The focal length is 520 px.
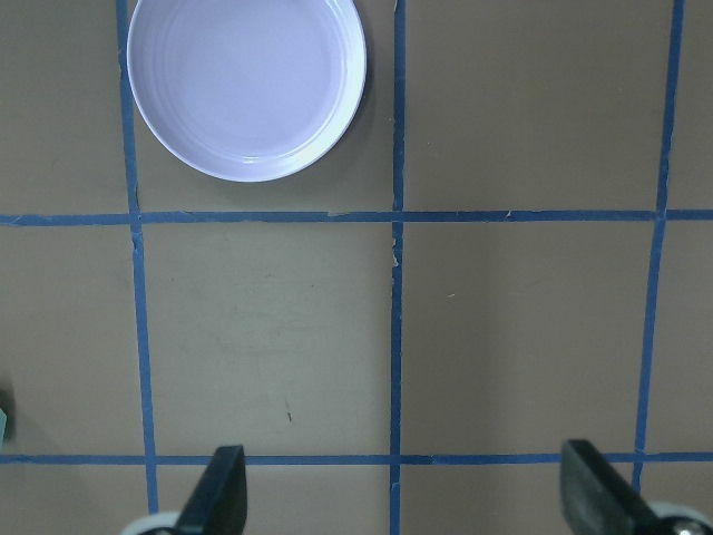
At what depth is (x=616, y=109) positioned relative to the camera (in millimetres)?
462

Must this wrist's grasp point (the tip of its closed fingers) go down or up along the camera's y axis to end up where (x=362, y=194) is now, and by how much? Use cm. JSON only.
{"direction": "up", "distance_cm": 12.7}

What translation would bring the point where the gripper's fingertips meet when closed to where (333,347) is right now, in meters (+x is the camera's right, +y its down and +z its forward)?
(-0.037, 0.017, 0.338)

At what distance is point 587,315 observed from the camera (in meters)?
0.491

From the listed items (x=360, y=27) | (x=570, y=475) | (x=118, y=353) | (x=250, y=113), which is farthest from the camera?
(x=118, y=353)

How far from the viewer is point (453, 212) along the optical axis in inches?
18.80

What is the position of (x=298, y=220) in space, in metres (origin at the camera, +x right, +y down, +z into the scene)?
(-0.057, -0.046, 0.479)

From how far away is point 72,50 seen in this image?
1.501 feet

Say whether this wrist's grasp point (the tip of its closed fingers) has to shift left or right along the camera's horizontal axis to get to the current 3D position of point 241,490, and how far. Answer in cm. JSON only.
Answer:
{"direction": "left", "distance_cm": 4.5}

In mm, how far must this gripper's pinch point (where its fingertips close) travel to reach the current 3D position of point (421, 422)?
364

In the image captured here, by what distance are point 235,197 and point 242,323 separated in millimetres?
119

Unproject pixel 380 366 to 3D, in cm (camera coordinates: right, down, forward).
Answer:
(2.0, 9.4, 50.1)

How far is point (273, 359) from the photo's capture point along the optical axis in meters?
0.500

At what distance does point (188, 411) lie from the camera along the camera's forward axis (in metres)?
0.508

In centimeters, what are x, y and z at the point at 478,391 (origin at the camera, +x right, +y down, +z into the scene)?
(11.6, 11.9, 50.3)

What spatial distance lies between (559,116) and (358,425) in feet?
1.134

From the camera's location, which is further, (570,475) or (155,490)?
(155,490)

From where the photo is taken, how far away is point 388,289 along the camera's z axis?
1.604 feet

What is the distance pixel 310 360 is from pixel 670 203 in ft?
1.202

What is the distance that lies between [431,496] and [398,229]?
27.2cm

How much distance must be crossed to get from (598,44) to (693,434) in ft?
1.265

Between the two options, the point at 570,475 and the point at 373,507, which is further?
the point at 373,507

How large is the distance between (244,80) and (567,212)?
12.43 inches

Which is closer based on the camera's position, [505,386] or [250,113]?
[250,113]

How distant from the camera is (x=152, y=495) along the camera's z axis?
52.1cm

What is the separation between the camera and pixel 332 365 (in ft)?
1.643

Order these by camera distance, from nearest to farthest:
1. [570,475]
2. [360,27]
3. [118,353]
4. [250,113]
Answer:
[570,475]
[360,27]
[250,113]
[118,353]
